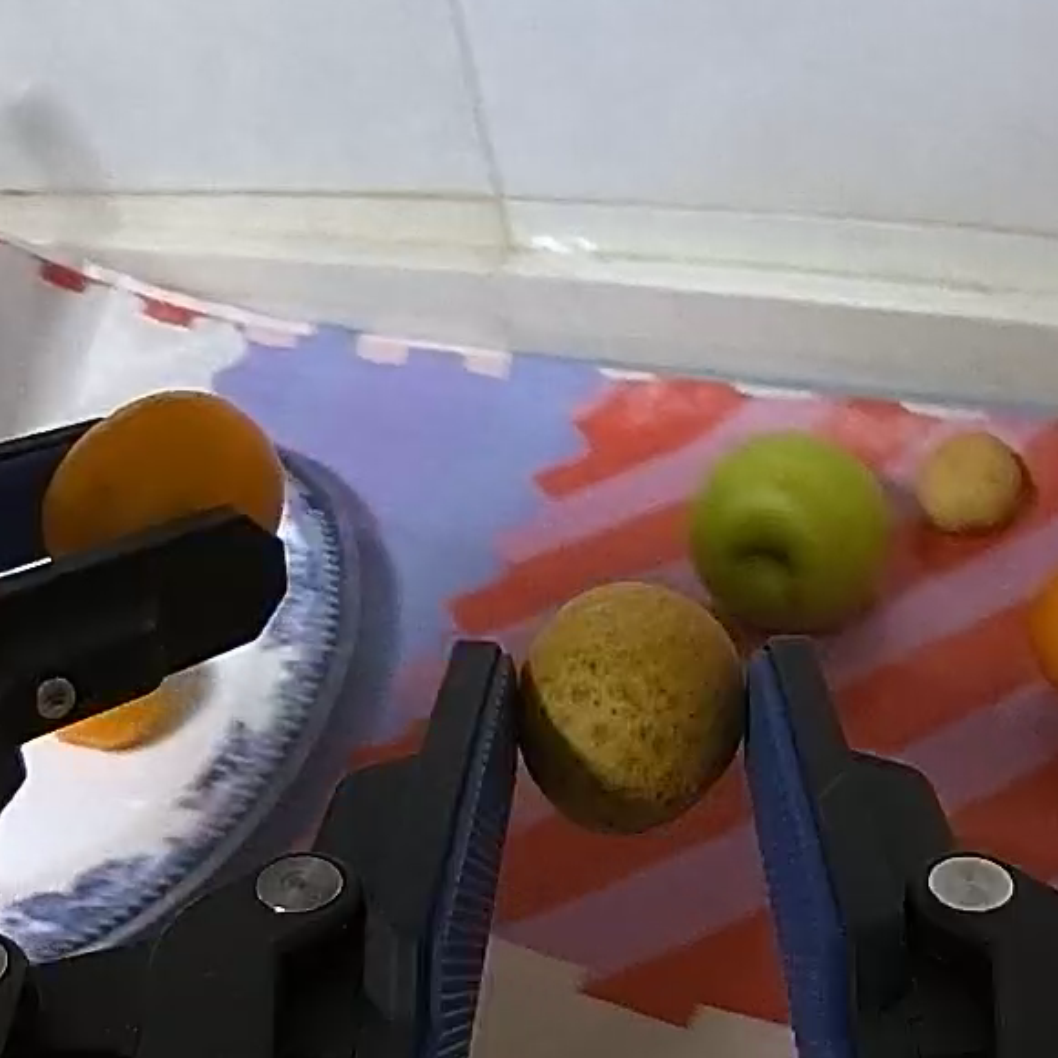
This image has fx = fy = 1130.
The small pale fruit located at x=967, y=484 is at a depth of 284 mm.
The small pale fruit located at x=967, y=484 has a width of 30 mm.
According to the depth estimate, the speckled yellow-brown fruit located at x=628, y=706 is 113 mm from the camera.
